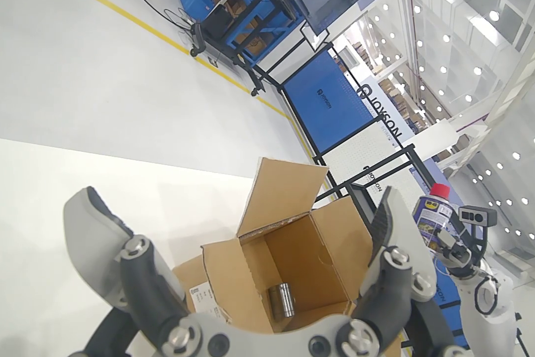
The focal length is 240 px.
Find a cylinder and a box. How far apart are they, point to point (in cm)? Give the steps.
Cylinder: at (282, 303), depth ≈ 53.7 cm
Box: at (319, 252), depth ≈ 58.0 cm
Gap across the image ≈ 14.1 cm
Depth gap = 58.0 − 53.7 = 4.3 cm
Total distance = √(gap across the image² + depth gap²) = √(14.1² + 4.3²) = 14.7 cm
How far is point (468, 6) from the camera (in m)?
4.052
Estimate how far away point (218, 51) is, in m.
2.893
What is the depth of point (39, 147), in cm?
33.3
